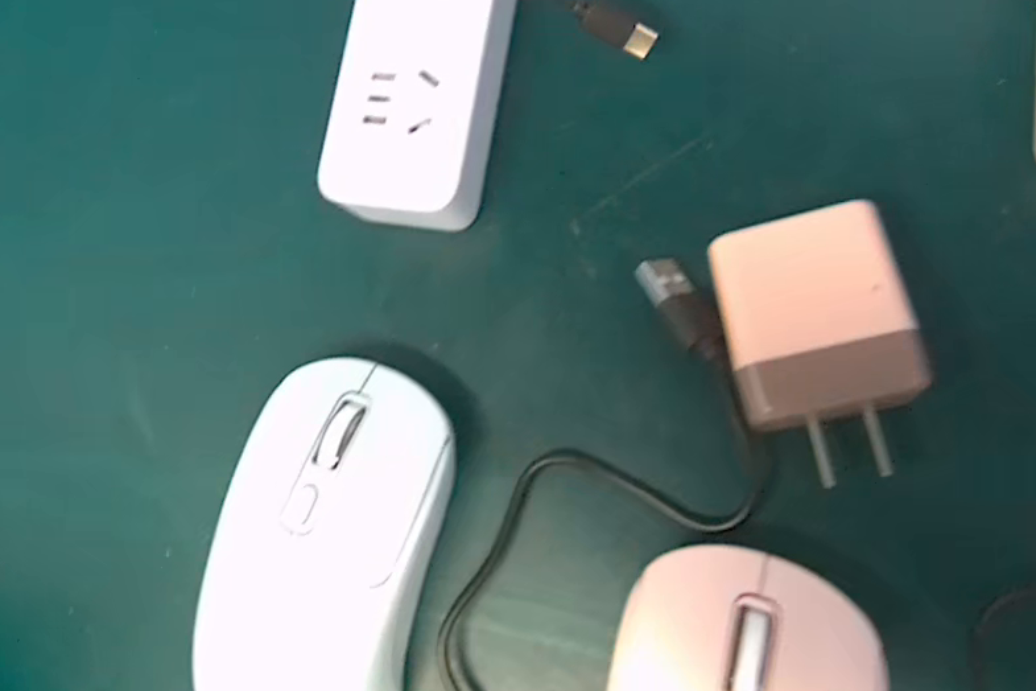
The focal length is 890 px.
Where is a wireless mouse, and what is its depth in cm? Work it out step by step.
Location: (347, 464)
Edges: (209, 554), (415, 601)
Span in the image = √((415 − 209)² + (601 − 554)²) = 211 px
True span ≈ 5.7 cm
Distance = focal length × true span / span in the image = 890 × 5.7 / 211 = 24.0 cm
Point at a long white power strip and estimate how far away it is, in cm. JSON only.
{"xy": [417, 90], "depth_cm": 26.5}
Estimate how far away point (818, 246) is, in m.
0.22
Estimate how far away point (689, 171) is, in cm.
26.0
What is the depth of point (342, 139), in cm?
27.0
